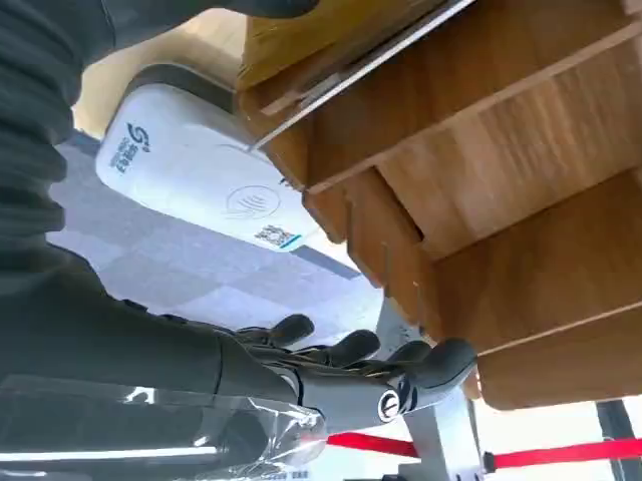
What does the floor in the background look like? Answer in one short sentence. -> The floor is covered in pale grey square tiles.
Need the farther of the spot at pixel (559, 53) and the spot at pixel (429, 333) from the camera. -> the spot at pixel (429, 333)
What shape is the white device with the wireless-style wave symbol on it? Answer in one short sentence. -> It is a long rectangle with rounded corners.
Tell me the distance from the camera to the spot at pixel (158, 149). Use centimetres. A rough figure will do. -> approx. 21 centimeters
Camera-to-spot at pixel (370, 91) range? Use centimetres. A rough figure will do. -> approx. 14 centimeters
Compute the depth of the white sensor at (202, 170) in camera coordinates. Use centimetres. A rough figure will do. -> approx. 22 centimeters
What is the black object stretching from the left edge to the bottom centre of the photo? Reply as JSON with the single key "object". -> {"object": "robot hand"}
